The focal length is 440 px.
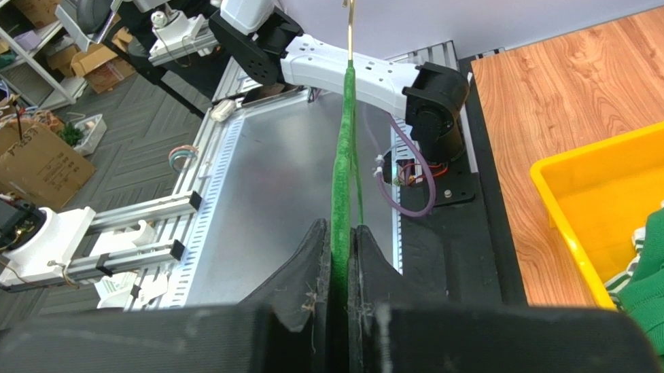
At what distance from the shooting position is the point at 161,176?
251.9 centimetres

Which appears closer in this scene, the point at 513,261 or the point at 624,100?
the point at 513,261

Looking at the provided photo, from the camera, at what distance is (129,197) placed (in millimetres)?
2521

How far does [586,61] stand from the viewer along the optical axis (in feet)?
2.245

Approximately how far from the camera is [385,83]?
0.580 metres

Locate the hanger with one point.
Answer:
(340,189)

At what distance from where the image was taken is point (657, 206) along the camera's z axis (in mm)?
489

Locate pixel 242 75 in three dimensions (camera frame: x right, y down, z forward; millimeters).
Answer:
(-230, -290, 1140)

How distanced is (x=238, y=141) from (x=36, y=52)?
3.998m

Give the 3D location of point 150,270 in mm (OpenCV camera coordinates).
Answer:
(-315, 146, 776)

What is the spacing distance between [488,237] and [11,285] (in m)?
0.877

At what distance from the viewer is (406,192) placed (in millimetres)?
656

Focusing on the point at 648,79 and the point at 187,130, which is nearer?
the point at 648,79

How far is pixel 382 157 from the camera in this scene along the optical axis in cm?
72.1

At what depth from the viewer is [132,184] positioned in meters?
2.602

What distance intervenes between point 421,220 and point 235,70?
0.766 meters

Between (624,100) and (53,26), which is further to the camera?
(53,26)

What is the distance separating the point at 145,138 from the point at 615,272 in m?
2.949
